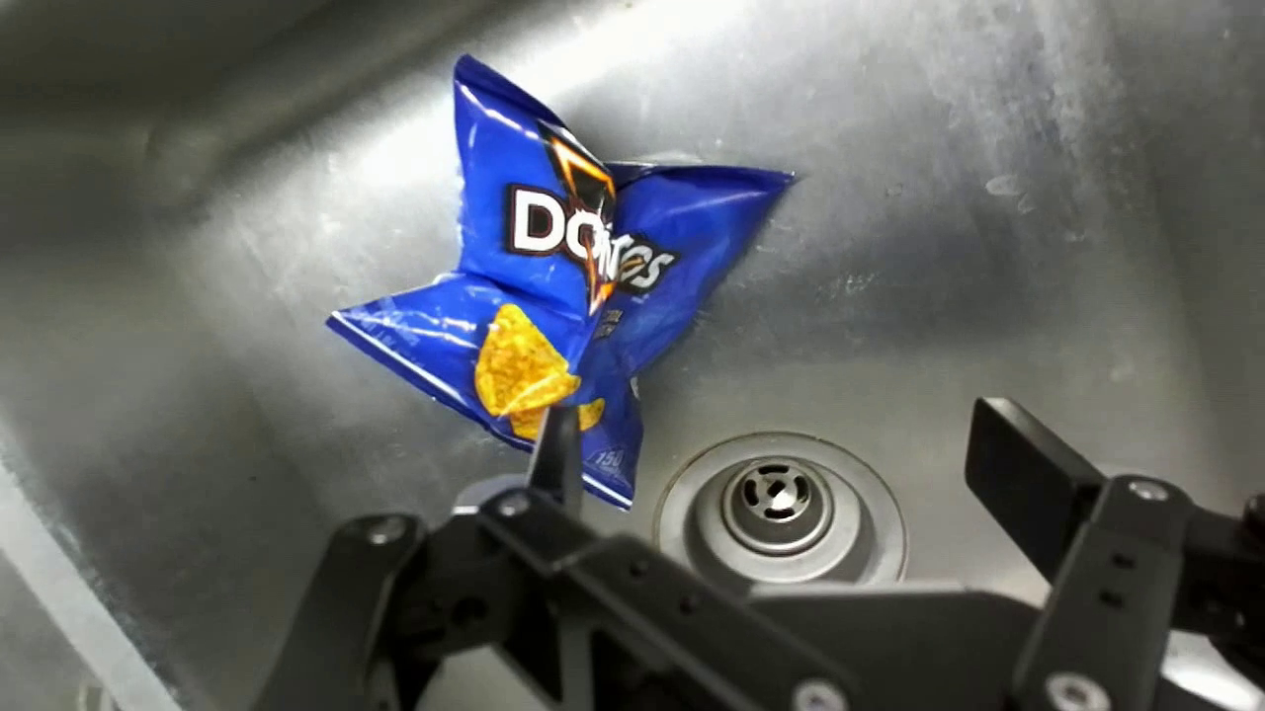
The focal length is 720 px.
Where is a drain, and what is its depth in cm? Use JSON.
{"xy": [779, 514], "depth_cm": 34.5}
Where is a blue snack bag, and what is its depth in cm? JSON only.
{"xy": [604, 245], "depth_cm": 24.7}
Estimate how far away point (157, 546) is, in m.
0.254
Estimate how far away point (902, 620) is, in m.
0.089
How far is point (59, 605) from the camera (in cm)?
23.2
